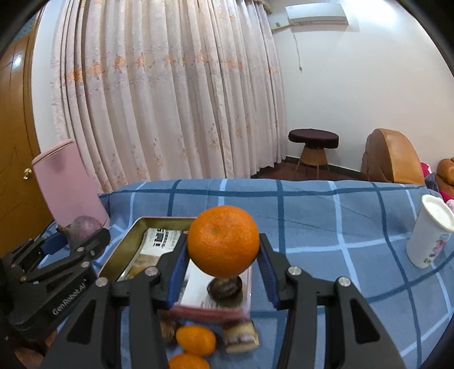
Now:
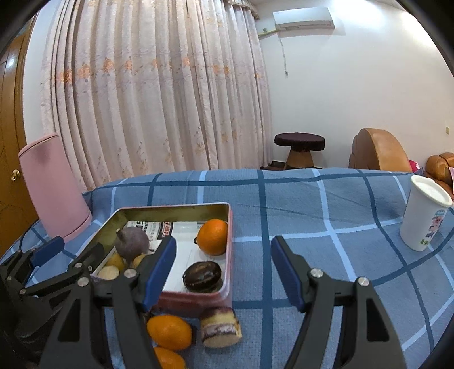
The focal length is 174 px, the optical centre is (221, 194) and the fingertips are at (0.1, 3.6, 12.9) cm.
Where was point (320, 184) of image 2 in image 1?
[336, 198]
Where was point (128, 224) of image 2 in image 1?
[149, 231]
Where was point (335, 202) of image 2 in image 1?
[348, 216]
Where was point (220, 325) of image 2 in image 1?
[241, 334]
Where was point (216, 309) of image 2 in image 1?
[237, 320]
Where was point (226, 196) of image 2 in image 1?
[246, 207]
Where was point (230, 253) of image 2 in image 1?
[251, 267]
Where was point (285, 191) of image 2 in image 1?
[302, 204]
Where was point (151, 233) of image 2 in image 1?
[172, 241]
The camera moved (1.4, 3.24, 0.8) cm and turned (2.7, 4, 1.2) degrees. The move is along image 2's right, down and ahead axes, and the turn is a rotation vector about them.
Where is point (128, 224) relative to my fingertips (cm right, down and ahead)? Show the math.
In image 1: (149, 231)
Lens distortion: large, but it mostly cancels out here
Corrected for the turn = (149, 231) rotated by (-2.7, -4, -1.2) degrees = (134, 243)
Parallax in y = 243 - 224 = 19 px
Pixels from centre = 243 - 194 = 49 px
Depth = (focal length * move down - pixels from centre * move ahead) / parallax = (174 * 3.24 - 49 * 0.8) / 19 = (563.76 - 39.2) / 19 = 524.56 / 19 = 27.6 cm
Right of the camera ~ -16.6 cm
Down from the camera ~ 5.4 cm
Offset = (right, down, depth) - fingertips = (-16.6, 5.4, 27.6) - (0.1, 3.6, 12.9) = (-16.7, 1.8, 14.7) cm
Is that point where the fingertips would close? no
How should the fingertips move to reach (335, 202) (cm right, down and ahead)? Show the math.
In image 1: (348, 216)
Lens distortion: too large to triangulate
Depth by eye ~ 24.7 cm
Right of the camera ~ 19.1 cm
Down from the camera ~ 1.3 cm
Offset = (right, down, depth) - fingertips = (19.1, 1.3, 24.7) - (0.1, 3.6, 12.9) = (19.0, -2.3, 11.8) cm
Is that point where the fingertips would close? no
